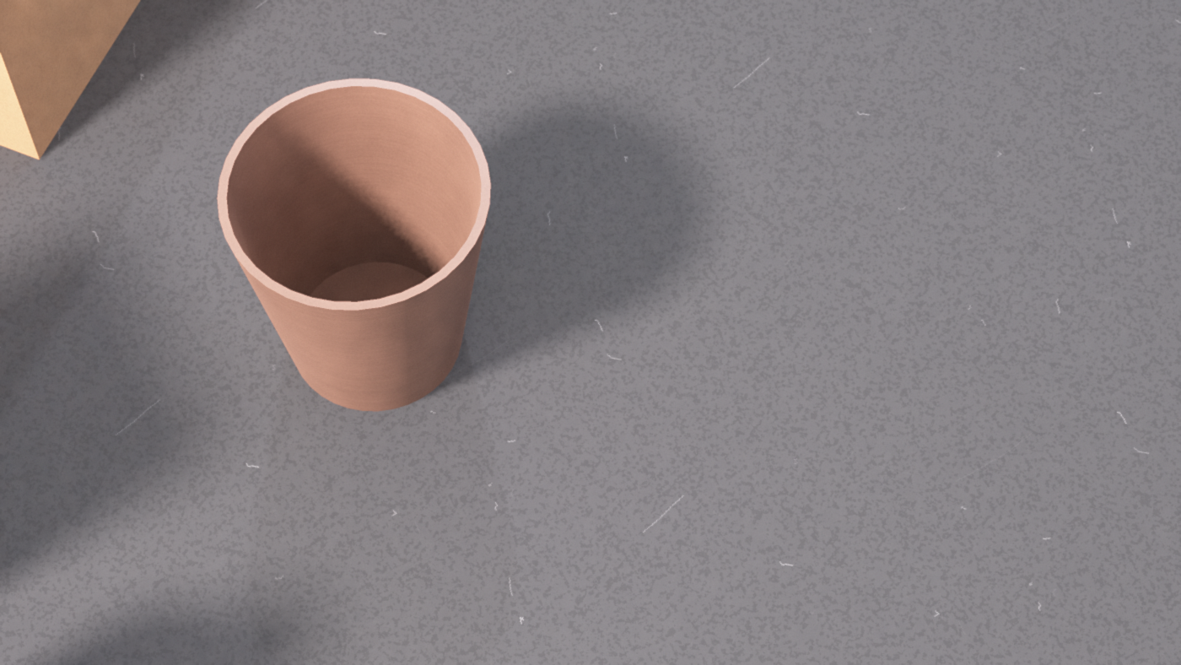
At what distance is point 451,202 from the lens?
81.9cm

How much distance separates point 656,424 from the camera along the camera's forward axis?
84.3cm

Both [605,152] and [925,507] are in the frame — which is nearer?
[925,507]

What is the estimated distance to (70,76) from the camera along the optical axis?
0.896 metres

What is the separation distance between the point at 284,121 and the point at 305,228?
5.6 cm

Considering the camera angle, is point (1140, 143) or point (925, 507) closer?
point (925, 507)

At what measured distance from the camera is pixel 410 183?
0.830m

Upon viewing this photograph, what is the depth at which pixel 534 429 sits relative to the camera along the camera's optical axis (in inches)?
33.15

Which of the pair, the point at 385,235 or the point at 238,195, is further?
the point at 385,235

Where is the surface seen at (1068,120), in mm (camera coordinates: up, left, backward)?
(82, -184, -907)

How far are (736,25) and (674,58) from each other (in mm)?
29

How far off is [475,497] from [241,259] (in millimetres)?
129

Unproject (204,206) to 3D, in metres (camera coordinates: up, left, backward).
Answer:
(0.047, 0.145, -0.886)

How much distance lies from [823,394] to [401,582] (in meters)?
0.166

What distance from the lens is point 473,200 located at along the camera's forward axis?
2.603ft

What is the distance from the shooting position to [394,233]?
855 millimetres

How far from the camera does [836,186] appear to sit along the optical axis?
2.926 ft

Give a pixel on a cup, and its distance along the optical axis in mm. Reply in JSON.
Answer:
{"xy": [360, 233], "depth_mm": 856}
